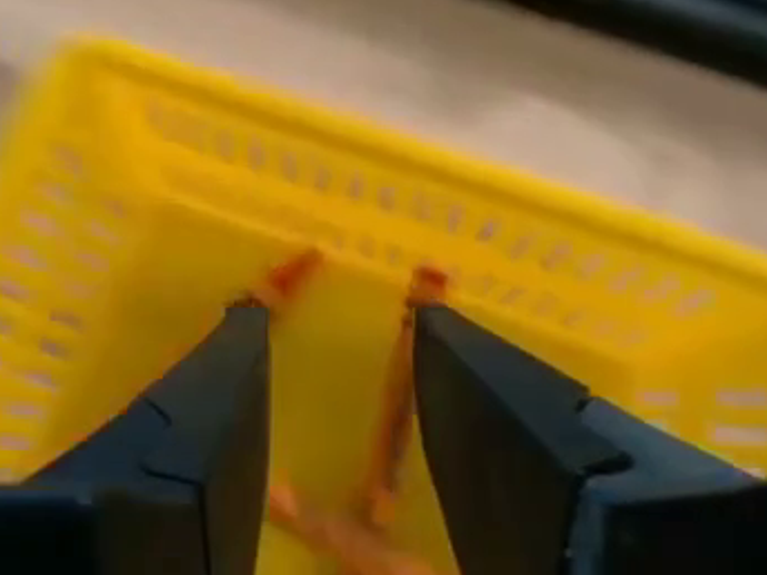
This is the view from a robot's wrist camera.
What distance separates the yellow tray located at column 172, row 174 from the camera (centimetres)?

16.8 cm.

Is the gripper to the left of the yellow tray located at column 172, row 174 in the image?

No.

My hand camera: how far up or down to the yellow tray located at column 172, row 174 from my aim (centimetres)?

Up 0.4 cm.

